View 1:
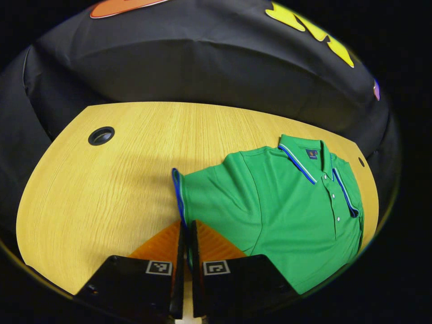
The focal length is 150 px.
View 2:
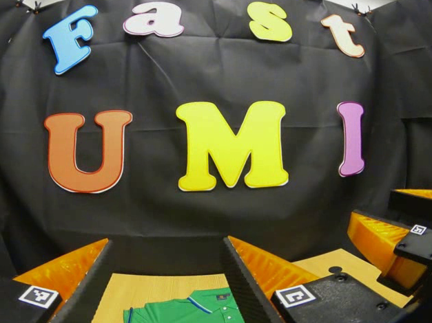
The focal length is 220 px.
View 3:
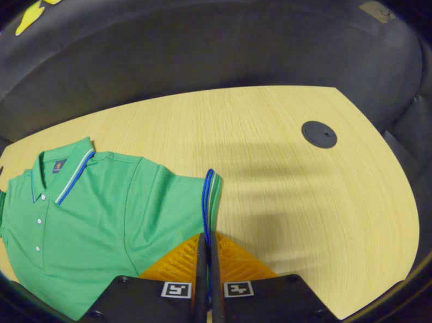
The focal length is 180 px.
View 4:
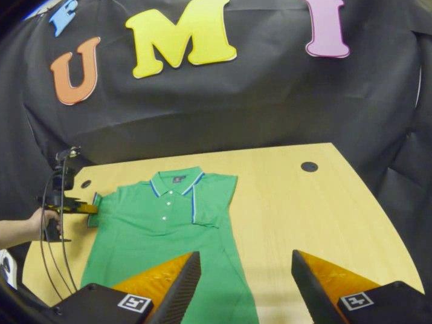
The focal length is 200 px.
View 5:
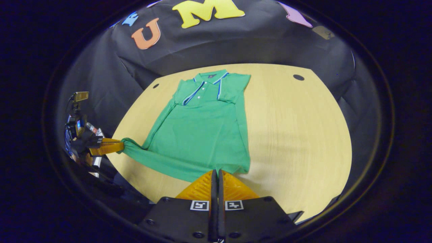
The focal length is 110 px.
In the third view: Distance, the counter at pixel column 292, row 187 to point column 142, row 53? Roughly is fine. The distance is about 12 inches.
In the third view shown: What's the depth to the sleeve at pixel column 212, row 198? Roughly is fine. The camera is 6 inches from the sleeve at pixel column 212, row 198.
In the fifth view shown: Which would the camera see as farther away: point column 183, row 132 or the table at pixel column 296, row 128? Point column 183, row 132 is further away.
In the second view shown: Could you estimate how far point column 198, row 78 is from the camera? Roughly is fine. Maybe 25 inches.
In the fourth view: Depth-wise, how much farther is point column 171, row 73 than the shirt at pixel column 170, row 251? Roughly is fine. Approximately 7 inches.
